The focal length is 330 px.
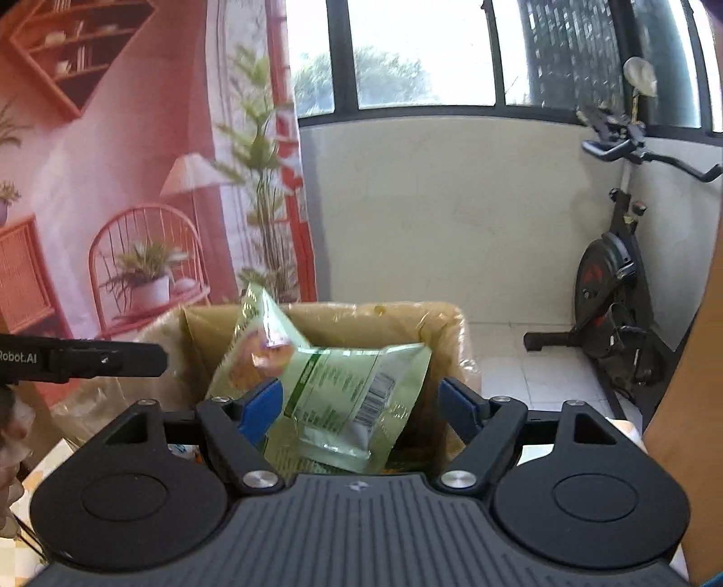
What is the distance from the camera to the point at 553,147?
115.4cm

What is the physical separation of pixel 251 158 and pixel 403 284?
895 millimetres

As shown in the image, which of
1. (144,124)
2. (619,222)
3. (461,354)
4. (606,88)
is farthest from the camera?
(606,88)

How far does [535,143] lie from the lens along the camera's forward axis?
1.172 m

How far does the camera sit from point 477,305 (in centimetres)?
154.5

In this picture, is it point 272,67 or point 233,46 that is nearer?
point 233,46

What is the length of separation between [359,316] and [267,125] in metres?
1.131

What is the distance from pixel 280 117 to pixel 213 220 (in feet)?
1.606

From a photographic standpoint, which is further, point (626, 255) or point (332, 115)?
point (332, 115)

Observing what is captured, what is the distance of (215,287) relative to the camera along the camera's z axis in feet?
3.722

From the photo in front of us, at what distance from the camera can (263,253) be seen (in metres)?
1.255

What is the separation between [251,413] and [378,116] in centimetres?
158.6

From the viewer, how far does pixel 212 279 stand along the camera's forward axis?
1.117 meters

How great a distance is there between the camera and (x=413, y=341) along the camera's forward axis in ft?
0.879

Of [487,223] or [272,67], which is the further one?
[487,223]

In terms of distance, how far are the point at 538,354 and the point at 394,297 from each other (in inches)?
29.05

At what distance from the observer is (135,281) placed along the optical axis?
0.899 metres

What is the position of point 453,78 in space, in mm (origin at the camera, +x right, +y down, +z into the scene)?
(444, -1023, 1273)

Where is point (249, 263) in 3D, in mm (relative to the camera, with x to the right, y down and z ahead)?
(-404, -136, 1220)

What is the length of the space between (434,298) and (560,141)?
3.119ft

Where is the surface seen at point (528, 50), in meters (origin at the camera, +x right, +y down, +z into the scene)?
(0.809, -1.175, 1.105)

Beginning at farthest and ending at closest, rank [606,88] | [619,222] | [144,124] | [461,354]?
[606,88] > [619,222] > [144,124] > [461,354]

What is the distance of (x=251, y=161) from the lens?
44.05 inches
